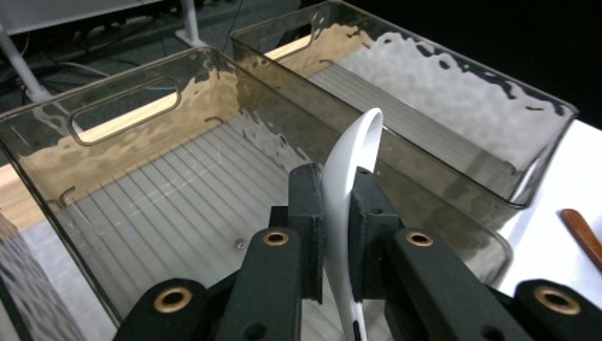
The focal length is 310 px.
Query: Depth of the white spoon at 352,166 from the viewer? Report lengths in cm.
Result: Roughly 9.5 centimetres
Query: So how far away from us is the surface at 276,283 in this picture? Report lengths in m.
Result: Roughly 0.057 metres
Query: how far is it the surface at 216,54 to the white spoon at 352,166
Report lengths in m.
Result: Roughly 0.207 metres
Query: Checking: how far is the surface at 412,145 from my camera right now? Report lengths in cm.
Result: Roughly 19.6 centimetres
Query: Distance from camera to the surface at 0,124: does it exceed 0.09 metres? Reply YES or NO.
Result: YES
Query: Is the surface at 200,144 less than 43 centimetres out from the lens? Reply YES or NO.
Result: YES
